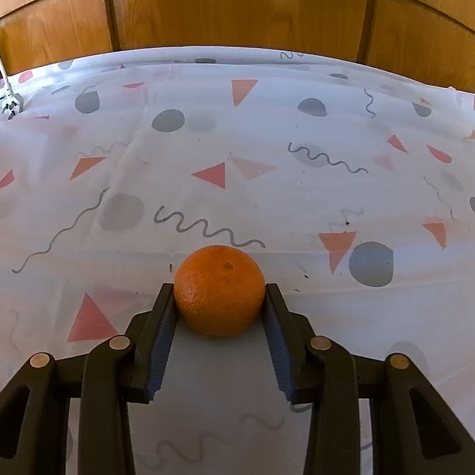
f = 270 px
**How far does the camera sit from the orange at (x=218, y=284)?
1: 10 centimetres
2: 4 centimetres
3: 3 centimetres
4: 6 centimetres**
1

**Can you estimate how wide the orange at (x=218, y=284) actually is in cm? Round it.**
4 centimetres

